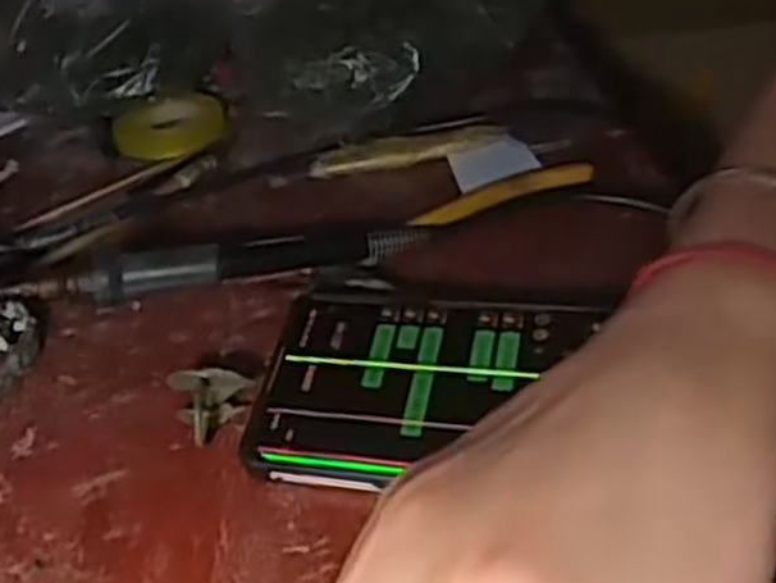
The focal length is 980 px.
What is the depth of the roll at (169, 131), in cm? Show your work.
Opposite edges: (111, 138), (227, 119)
True span ≈ 6.6 cm
Apparent span = √((227 − 111)² + (138 − 119)²) = 118 px
Depth = focal length × true span ÷ apparent span = 980 × 6.6 ÷ 118 = 54.8 cm
